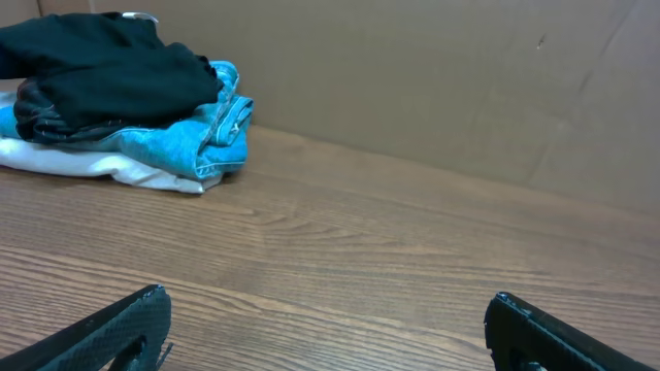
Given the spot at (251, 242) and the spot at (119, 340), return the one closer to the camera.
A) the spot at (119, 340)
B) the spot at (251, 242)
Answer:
A
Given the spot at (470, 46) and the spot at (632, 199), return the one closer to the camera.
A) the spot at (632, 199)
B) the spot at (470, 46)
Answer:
B
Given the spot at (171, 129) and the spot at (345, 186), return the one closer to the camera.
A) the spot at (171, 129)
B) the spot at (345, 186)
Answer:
A
